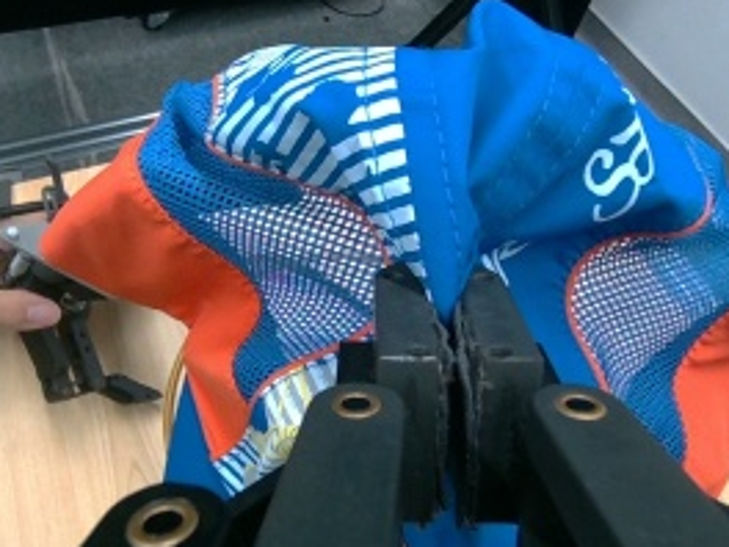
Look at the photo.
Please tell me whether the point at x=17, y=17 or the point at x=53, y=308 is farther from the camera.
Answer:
the point at x=17, y=17
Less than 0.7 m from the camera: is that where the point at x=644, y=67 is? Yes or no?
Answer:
No
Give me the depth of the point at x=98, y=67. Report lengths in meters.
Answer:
1.52 m.
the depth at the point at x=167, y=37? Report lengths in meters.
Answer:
Roughly 1.62 m.
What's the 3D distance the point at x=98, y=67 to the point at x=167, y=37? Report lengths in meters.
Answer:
Straight line: 0.20 m.
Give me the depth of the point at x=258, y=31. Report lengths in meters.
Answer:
Looks like 1.67 m.
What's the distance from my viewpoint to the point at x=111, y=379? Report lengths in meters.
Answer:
Maybe 0.40 m.
